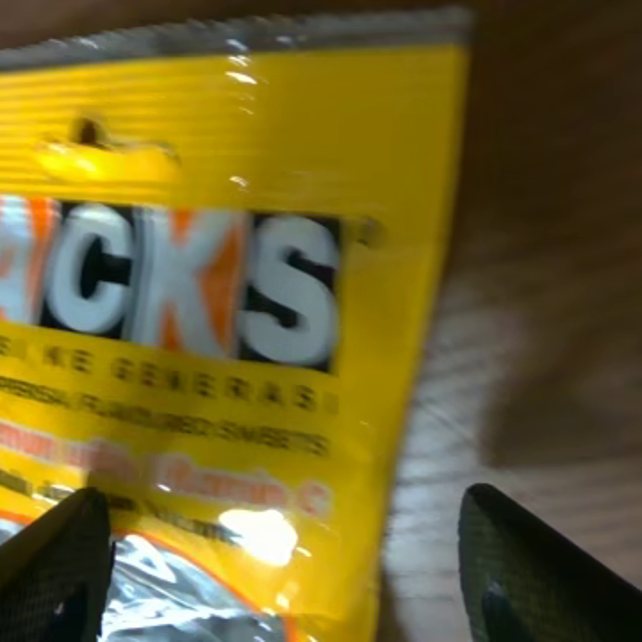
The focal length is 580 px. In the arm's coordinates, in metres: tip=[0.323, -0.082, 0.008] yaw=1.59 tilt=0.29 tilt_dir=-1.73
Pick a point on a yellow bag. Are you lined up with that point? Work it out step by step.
Yellow bag: pixel (157, 197)
Spot straight below the gripper: (275, 530)
Error right in the picture ≈ -0.021 m
Error up in the picture ≈ 0.052 m
Picture right, in the arm's axes = (cos(yaw), sin(yaw)) = (cos(1.59), sin(1.59)) = (-0.019, 1.000)
Picture up, in the arm's axes = (-sin(yaw), cos(yaw)) = (-1.000, -0.019)
Move = error right × picture right + error up × picture up = -0.021 × (-0.019, 1.000) + 0.052 × (-1.000, -0.019) = (-0.052, -0.022) m
New position = tip + move = (0.323, -0.082) + (-0.052, -0.022) = (0.271, -0.104) m
Length of the move = √((-0.052)² + (-0.022)²) = 0.056 m
Lined up (within 0.02 m)? 0.056 ≥ 0.02, so no
